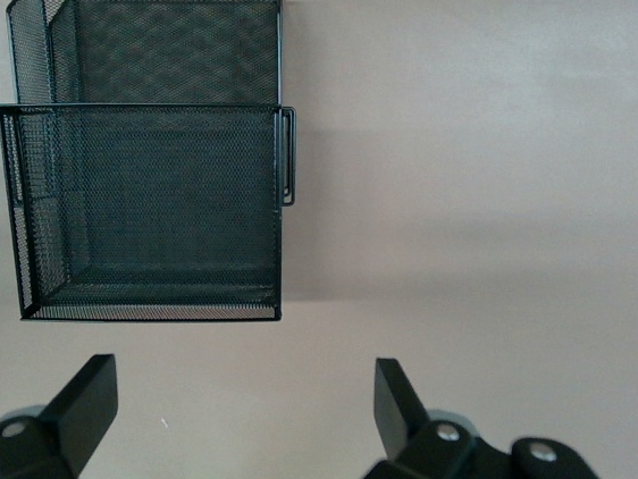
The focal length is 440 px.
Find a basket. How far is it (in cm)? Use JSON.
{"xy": [148, 135], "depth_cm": 52.3}
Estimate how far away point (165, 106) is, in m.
0.386
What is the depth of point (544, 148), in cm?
53.2
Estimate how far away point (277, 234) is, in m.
0.417
